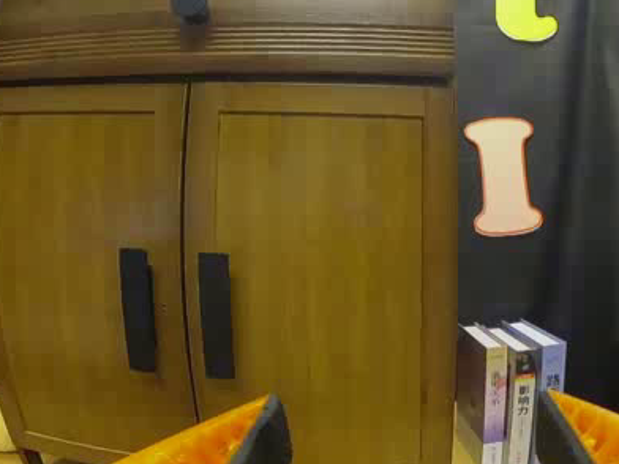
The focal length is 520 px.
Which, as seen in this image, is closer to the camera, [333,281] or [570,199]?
[333,281]

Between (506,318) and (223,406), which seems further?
(506,318)

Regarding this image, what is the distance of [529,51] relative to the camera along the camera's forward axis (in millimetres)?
1084

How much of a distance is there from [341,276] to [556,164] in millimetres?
849

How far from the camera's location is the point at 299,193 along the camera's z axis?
0.490 metres

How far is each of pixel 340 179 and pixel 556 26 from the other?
98.5 cm

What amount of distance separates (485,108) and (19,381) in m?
1.098

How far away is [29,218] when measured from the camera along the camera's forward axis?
50.1 cm

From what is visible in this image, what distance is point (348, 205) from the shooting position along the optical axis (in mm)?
488

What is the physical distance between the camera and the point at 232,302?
50.1 centimetres

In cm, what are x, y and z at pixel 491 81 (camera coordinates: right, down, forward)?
(42.6, -40.5, 109.3)

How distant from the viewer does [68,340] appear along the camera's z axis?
0.511m

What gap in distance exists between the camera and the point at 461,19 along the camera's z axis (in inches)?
43.13

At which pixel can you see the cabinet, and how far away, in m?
(218, 259), 0.475 m

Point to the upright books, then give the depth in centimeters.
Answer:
[518, 393], 59.8 centimeters

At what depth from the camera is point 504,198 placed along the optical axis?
3.607 feet

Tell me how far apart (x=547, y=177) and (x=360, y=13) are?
0.816 metres

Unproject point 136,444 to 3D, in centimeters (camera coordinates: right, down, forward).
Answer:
(-21.0, 27.9, 51.9)
